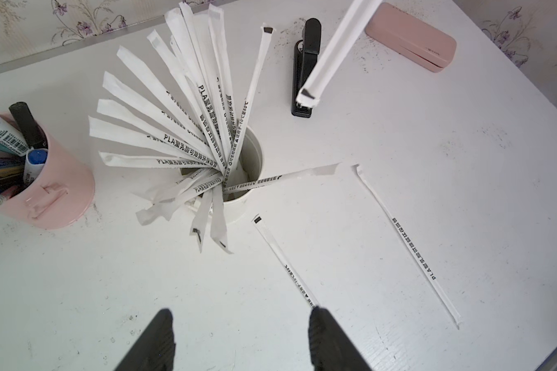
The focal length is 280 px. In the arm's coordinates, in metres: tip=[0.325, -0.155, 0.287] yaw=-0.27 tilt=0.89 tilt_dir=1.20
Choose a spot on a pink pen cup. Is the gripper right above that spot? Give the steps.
Pink pen cup: at (52, 202)
Spot straight below the gripper: (223, 304)
Error right in the image ~ -0.190 m
Error up in the image ~ 0.097 m
Image right, in the arm's axes = (cos(yaw), sin(yaw)) = (cos(-0.27), sin(-0.27)) = (0.964, -0.267)
Image up, in the arm's axes = (-sin(yaw), cos(yaw)) = (0.267, 0.964)
Move = error right * image right + error up * image up = -0.190 * (0.964, -0.267) + 0.097 * (0.267, 0.964) = (-0.157, 0.144) m
New position = tip + move = (0.325, -0.155) + (-0.157, 0.144) = (0.168, -0.011) m
Length of the move = sqrt((-0.157)**2 + 0.144**2) = 0.213 m
Lined up (within 0.02 m)? 0.213 >= 0.02, so no
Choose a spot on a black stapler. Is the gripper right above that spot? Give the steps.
Black stapler: at (307, 47)
Spot straight below the gripper: (223, 304)
Error right in the image ~ 0.121 m
Error up in the image ~ 0.352 m
Image right, in the arm's axes = (cos(yaw), sin(yaw)) = (cos(-0.27), sin(-0.27)) = (0.964, -0.267)
Image up, in the arm's axes = (-sin(yaw), cos(yaw)) = (0.267, 0.964)
Move = error right * image right + error up * image up = 0.121 * (0.964, -0.267) + 0.352 * (0.267, 0.964) = (0.211, 0.307) m
New position = tip + move = (0.325, -0.155) + (0.211, 0.307) = (0.536, 0.152) m
Length of the move = sqrt(0.211**2 + 0.307**2) = 0.373 m
Lined up (within 0.02 m)? 0.373 >= 0.02, so no
